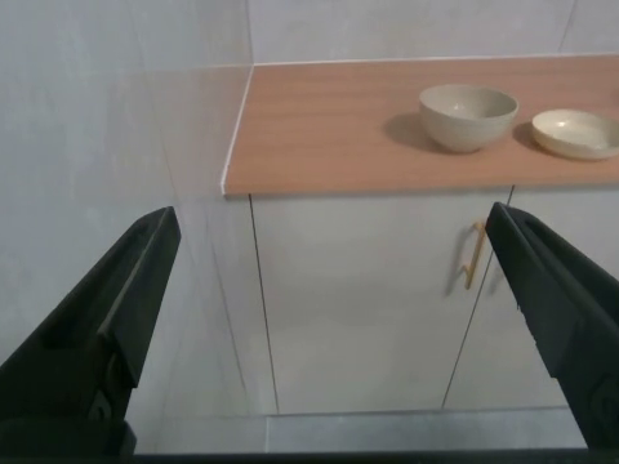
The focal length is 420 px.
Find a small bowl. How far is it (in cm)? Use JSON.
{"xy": [473, 124], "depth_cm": 57.8}
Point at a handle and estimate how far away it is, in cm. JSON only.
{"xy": [470, 268], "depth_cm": 68.8}
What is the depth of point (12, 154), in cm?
17.7
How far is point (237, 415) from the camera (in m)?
0.679
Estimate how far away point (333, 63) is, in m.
1.036
